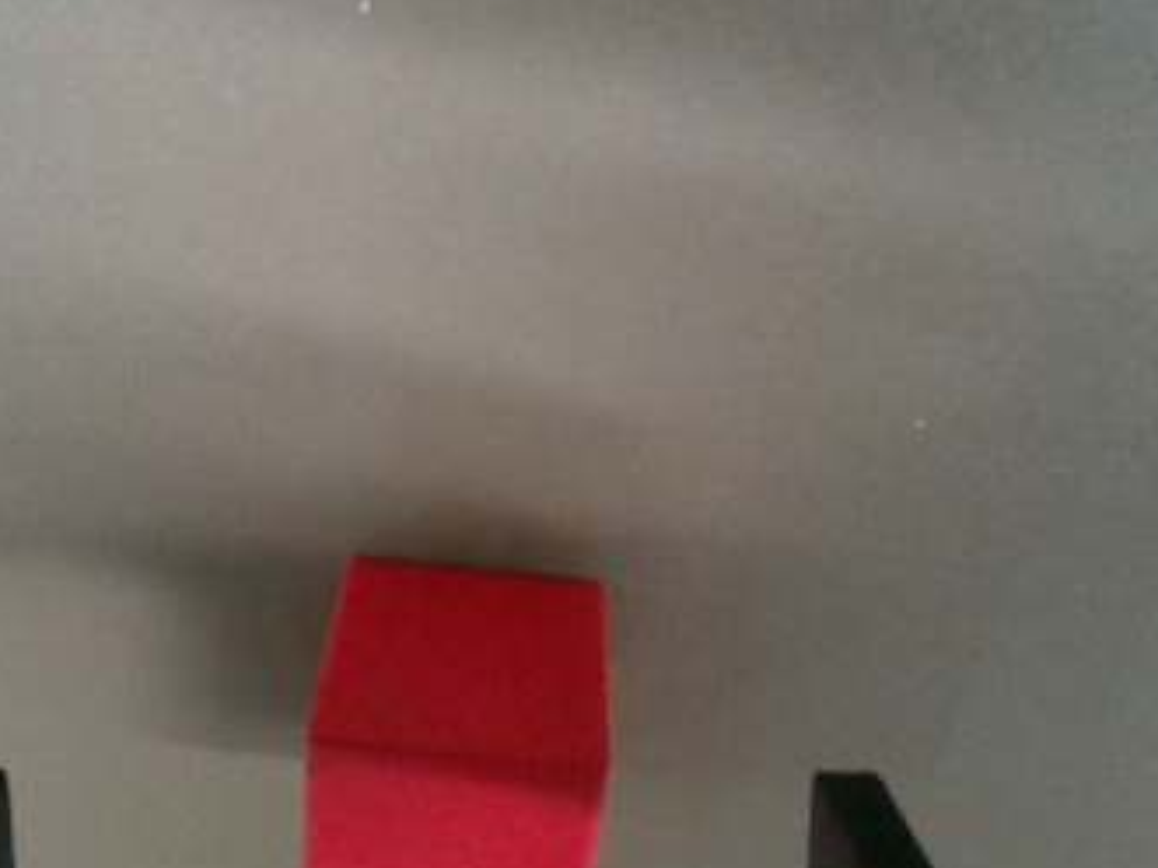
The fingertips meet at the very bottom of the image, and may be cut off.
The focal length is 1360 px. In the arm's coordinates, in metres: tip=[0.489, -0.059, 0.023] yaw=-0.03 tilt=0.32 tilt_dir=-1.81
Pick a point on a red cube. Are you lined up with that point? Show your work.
Red cube: at (460, 733)
Where the gripper would land: (412, 860)
Error right in the picture ≈ 0.007 m
Error up in the picture ≈ 0.025 m
Picture right, in the arm's axes = (cos(yaw), sin(yaw)) = (cos(-0.03), sin(-0.03)) = (1.000, -0.030)
Picture up, in the arm's axes = (-sin(yaw), cos(yaw)) = (0.030, 1.000)
Move = error right · picture right + error up · picture up = 0.007 · (1.000, -0.030) + 0.025 · (0.030, 1.000) = (0.008, 0.025) m
Target = tip + move = (0.489, -0.059) + (0.008, 0.025) = (0.497, -0.034) m
Distance to move = √(0.008² + 0.025²) = 0.026 m
Lined up (within 0.02 m)? 0.026 ≥ 0.02, so no
